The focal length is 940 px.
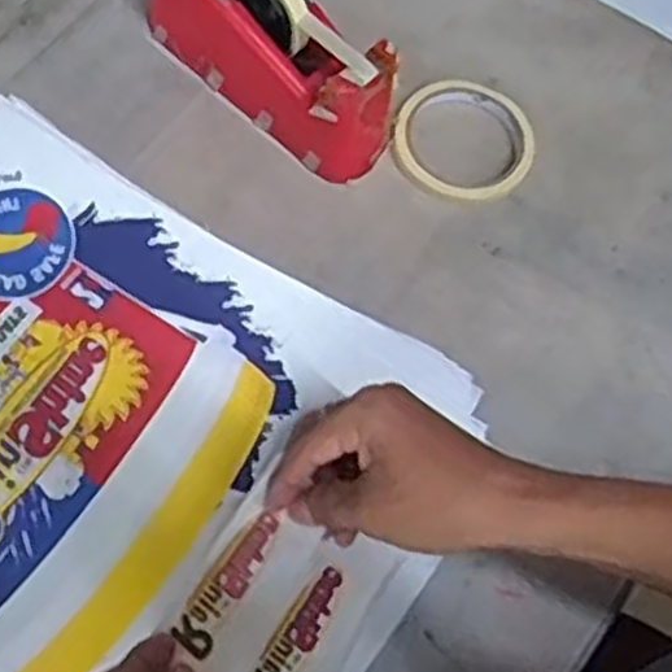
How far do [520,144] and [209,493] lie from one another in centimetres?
33.5

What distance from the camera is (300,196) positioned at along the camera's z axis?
2.190 feet

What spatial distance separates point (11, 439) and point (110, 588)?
10.2 centimetres

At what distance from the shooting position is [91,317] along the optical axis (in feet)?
1.875

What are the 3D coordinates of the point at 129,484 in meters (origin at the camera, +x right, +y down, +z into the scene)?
(-0.119, 0.084, 0.540)

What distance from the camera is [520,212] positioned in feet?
2.218

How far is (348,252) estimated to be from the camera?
2.164 feet

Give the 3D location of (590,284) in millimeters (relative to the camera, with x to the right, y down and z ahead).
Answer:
(165, -38, 666)

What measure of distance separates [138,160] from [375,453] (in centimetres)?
31.9

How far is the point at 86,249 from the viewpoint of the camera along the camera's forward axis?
0.582 metres

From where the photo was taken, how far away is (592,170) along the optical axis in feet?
2.277

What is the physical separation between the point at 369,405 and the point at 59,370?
0.673 ft

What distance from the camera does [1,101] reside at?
600 millimetres

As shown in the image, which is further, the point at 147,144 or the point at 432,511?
the point at 147,144

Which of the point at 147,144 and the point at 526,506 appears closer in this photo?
the point at 526,506

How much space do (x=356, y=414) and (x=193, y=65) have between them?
1.124ft

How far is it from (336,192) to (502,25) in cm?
19.8

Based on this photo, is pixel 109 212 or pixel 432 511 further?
pixel 109 212

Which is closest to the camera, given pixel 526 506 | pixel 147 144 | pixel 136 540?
pixel 526 506

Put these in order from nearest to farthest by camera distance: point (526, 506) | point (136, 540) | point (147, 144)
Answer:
1. point (526, 506)
2. point (136, 540)
3. point (147, 144)

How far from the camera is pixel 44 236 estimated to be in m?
0.580

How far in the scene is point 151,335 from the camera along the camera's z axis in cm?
57.4

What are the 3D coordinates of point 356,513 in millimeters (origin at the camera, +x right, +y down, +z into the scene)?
(6, 81, 470)
